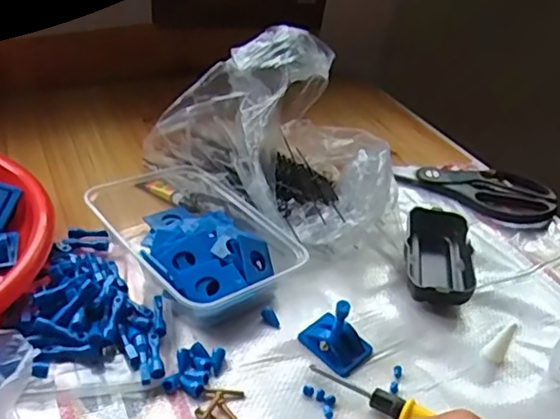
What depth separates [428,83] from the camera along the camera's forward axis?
4.886ft

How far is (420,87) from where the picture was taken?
1.50 meters

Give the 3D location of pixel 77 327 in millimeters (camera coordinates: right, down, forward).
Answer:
(-137, 80, 414)

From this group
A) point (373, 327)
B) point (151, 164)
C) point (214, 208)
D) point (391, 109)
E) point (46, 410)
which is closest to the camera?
point (46, 410)

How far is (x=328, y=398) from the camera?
397 millimetres

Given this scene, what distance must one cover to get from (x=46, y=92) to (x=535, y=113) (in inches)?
43.05

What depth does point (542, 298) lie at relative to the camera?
506 mm

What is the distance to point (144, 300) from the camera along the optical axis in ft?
1.53

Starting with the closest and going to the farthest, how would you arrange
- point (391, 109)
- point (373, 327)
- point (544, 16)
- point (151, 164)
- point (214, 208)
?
point (373, 327), point (214, 208), point (151, 164), point (391, 109), point (544, 16)

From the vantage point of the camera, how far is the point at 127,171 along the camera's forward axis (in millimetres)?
627

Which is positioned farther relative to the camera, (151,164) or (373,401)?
(151,164)

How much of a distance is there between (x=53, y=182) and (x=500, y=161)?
119.8 cm

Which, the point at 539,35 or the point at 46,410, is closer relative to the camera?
the point at 46,410

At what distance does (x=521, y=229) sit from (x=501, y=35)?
921mm

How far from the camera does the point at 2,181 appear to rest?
21.05 inches

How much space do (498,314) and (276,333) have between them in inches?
7.09

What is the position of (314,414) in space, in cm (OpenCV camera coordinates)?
(2.2, 12.9, 38.8)

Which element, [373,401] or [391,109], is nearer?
[373,401]

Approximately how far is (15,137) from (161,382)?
0.39 meters

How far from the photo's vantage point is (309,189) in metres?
0.56

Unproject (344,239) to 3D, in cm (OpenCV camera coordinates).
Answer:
(5.0, 2.3, 47.8)

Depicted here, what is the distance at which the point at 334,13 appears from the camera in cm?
94.7

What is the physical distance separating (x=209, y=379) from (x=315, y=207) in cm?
18.3
